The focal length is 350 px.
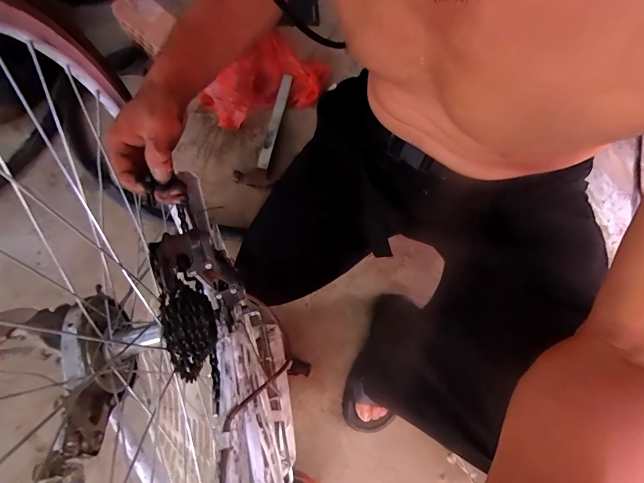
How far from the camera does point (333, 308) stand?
31.29 inches

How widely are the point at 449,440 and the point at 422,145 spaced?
1.206ft

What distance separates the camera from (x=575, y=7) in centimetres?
17.3

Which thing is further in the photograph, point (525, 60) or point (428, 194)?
point (428, 194)

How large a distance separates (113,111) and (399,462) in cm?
80.9

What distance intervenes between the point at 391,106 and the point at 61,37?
13.05 inches

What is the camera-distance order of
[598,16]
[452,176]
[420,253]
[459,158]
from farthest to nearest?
[420,253] > [452,176] > [459,158] > [598,16]

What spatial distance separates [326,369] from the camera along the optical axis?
76.2cm

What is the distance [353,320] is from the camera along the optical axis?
2.599ft

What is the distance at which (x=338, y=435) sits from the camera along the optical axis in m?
0.727

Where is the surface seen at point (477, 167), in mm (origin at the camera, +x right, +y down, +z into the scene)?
(176, -83, 397)

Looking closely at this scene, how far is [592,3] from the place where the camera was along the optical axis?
169 mm

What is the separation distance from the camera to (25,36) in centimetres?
27.0

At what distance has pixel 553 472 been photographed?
0.229 metres

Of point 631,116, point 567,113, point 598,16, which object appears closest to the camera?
point 598,16

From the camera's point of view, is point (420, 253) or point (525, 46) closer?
point (525, 46)

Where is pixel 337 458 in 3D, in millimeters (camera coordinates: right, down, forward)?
(32, 445, 718)

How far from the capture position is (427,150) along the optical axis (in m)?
0.442

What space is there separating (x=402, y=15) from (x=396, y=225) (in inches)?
12.48

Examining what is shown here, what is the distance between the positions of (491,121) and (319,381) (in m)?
0.632

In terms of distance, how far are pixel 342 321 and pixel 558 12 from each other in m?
0.686

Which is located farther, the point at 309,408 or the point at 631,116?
the point at 309,408

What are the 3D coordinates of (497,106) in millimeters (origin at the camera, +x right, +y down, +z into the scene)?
(127, -98, 255)
